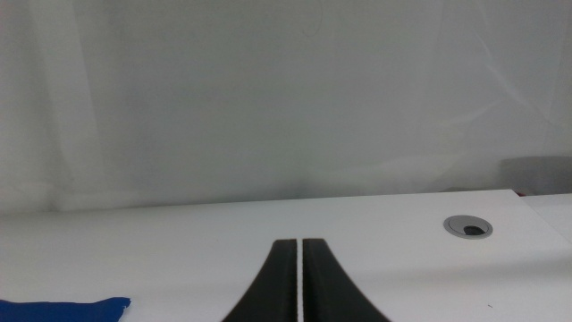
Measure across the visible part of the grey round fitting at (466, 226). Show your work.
Actual span ≈ 5.7 cm
Endpoints: (444, 226), (492, 226)
Span in the image = 492 − 444 = 48 px
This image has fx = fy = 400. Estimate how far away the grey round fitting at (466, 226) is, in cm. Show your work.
Distance from the camera = focal length × actual span / span in the image = 400 × 5.7 / 48 = 47.5 cm
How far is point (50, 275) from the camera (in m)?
0.450
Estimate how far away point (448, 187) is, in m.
0.640
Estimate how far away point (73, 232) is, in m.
0.542
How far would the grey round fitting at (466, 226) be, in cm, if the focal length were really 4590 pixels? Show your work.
Distance from the camera = focal length × actual span / span in the image = 4590 × 5.7 / 48 = 545.1 cm
